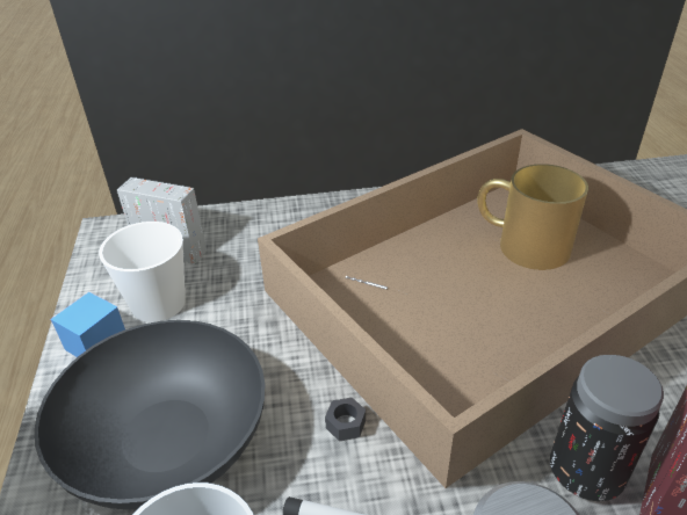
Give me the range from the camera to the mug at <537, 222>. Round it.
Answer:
I'd say 67cm.
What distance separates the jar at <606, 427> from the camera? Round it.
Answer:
Approximately 43cm.
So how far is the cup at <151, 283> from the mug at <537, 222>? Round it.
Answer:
That's roughly 41cm.
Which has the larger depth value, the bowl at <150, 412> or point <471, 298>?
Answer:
Looks like point <471, 298>.
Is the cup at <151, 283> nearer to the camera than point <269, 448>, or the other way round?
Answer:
I'd say point <269, 448>.
